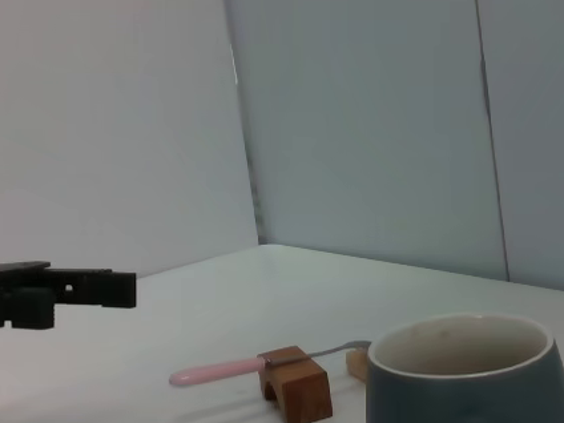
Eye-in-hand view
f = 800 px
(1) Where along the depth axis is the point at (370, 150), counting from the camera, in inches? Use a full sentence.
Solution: Seen from the camera, the point at (370, 150) lies at a depth of 33.9in.
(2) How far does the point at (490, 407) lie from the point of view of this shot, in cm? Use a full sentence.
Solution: The z-distance from the camera to the point at (490, 407) is 29.8cm.
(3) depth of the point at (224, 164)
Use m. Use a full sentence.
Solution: The point at (224, 164) sits 1.045m from the camera.
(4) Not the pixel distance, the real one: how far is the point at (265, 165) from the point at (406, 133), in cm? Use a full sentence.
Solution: The point at (265, 165) and the point at (406, 133) sit about 28.0cm from each other.
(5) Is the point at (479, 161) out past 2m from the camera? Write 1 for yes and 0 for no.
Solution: 0
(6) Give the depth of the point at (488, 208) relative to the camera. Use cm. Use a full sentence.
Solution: Looking through the camera, the point at (488, 208) is about 73.7cm away.
